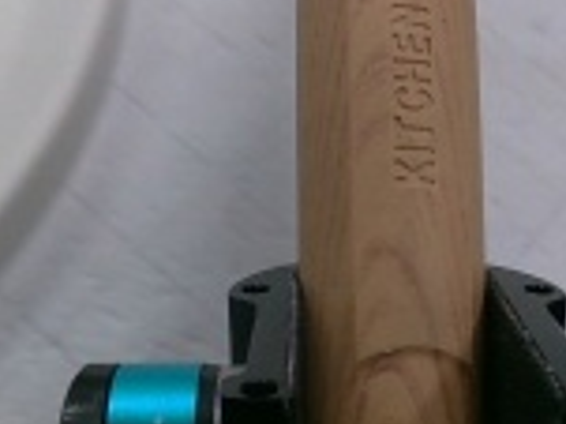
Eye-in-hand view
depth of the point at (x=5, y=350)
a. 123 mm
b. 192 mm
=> a
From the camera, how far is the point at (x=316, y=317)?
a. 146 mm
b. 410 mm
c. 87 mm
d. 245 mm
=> c
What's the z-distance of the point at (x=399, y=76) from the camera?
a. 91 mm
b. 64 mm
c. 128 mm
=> a
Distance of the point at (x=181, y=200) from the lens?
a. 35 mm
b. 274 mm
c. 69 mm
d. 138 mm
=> d
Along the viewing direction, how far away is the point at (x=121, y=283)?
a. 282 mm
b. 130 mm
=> b
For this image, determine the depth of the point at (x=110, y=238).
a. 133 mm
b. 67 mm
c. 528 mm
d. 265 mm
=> a
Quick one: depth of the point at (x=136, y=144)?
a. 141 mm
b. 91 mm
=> a
